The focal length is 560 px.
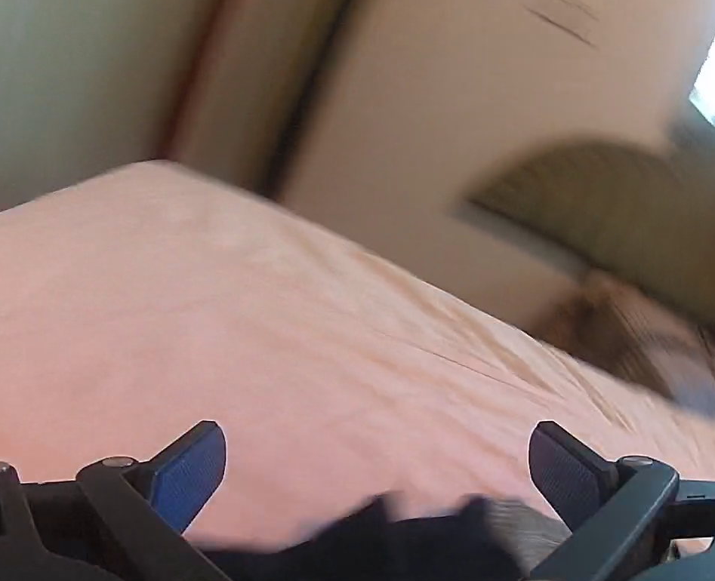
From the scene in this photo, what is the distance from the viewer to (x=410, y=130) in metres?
1.282

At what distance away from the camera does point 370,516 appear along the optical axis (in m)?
0.288

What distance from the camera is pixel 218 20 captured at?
1221mm

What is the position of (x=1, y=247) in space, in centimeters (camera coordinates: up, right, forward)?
(3.0, -24.6, 33.4)

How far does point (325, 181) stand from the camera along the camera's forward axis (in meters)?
1.345

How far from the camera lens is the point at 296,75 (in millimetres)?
1064

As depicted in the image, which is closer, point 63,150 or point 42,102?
point 42,102

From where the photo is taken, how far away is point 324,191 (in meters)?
1.356

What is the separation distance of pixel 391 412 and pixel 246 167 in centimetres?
88.2

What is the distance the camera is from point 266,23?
1228 mm

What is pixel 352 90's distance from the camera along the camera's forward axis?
1257mm

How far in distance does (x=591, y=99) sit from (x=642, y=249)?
399 millimetres

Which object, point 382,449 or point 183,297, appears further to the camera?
point 183,297

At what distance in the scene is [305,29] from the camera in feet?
3.380

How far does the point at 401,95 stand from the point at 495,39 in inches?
10.27

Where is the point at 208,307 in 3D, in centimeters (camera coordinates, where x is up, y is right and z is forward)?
(-1.2, -10.7, 39.7)

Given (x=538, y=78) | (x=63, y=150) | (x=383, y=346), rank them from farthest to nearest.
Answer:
1. (x=538, y=78)
2. (x=63, y=150)
3. (x=383, y=346)

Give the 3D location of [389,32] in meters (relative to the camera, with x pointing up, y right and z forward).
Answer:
(0.595, 0.069, 1.203)

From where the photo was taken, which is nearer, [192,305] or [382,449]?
[382,449]

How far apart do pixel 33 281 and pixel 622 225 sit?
4.279 ft

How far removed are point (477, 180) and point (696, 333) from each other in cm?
65.9

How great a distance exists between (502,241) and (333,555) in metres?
1.196

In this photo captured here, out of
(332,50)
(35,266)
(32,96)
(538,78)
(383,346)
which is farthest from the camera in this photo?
(538,78)
